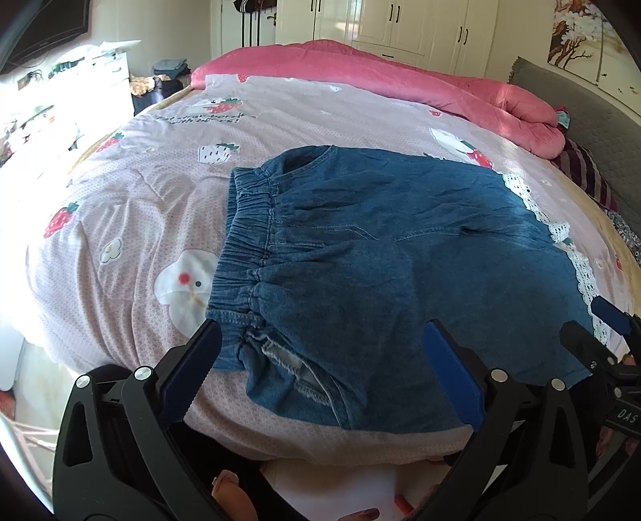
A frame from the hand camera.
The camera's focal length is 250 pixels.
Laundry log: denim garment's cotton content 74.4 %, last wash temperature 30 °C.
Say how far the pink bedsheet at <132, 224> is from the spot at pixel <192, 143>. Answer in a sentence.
The distance is about 19.8 cm.

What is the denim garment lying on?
The bed

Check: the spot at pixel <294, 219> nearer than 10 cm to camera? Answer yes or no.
No

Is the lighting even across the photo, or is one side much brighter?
The left side is much brighter and looks washed out.

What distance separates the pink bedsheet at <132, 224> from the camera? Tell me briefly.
21.2 cm or so.

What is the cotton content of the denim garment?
74.4 %

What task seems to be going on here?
Folding or handling clothing

